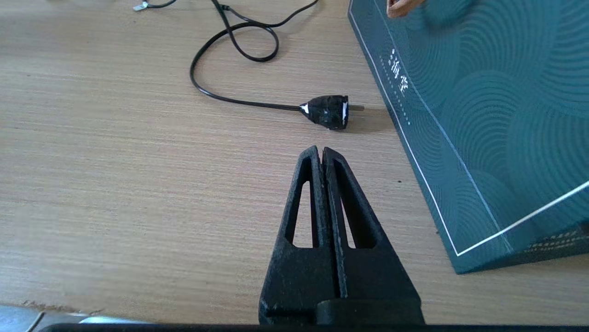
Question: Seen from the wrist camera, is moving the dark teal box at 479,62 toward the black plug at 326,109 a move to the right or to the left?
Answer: left

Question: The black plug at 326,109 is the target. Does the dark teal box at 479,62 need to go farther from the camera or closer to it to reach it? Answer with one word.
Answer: farther

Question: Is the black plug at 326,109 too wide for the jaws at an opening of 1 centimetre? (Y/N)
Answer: Y

